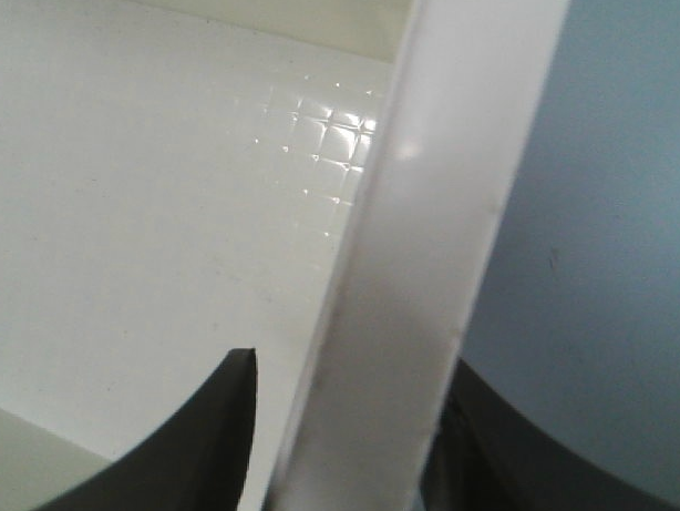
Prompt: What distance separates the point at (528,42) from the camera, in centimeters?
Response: About 6.9 cm from the camera.

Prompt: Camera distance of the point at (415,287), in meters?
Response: It's roughly 0.073 m from the lens.

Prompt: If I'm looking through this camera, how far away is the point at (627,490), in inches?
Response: That's 2.7 in.

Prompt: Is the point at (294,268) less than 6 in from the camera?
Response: no

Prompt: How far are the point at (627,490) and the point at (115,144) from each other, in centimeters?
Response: Close to 30.2 cm.

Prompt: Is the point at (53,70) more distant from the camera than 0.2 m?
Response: yes

